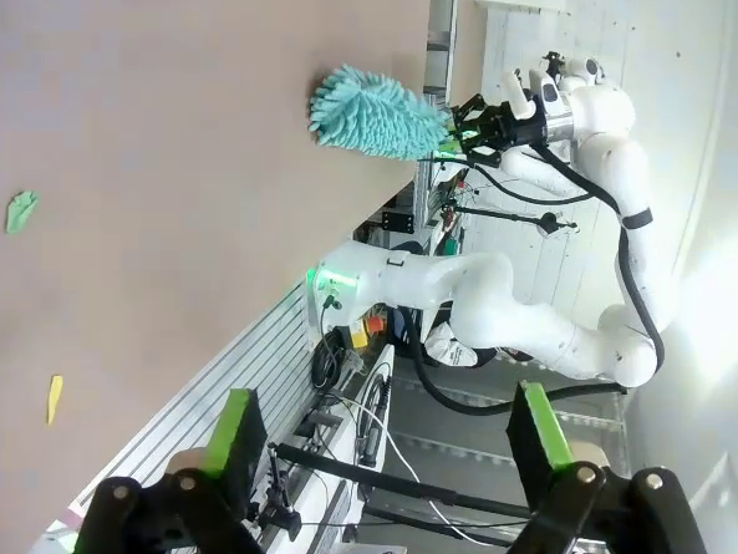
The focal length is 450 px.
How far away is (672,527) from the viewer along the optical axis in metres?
0.07

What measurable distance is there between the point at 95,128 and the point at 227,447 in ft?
0.70

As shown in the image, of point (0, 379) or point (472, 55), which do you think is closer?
point (0, 379)

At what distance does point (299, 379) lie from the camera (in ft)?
3.12

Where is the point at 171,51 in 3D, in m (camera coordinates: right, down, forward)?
(-0.136, -0.153, 0.261)

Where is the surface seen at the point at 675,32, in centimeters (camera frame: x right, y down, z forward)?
(205.9, -165.5, 222.8)

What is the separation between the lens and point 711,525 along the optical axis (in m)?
1.81

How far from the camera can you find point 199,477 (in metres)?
0.09

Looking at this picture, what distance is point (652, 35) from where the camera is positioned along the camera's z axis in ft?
7.53

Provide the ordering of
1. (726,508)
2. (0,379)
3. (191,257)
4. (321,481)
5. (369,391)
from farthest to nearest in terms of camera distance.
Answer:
(726,508)
(369,391)
(321,481)
(191,257)
(0,379)

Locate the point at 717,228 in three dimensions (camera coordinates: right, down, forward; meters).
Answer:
(2.369, -0.332, 2.418)

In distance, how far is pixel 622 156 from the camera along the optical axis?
2.011 feet

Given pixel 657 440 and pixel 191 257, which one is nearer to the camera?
pixel 191 257

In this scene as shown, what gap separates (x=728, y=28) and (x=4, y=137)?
143.02 inches

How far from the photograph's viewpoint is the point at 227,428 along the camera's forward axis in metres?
0.11

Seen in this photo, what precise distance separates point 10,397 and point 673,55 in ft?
11.38

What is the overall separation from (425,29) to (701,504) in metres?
2.97

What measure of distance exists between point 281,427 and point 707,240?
10.091 ft

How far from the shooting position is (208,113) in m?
0.32

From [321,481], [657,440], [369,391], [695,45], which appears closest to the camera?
[321,481]

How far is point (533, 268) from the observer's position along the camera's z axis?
3.18 metres

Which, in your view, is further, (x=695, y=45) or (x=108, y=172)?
(x=695, y=45)

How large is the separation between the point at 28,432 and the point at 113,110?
20.1cm
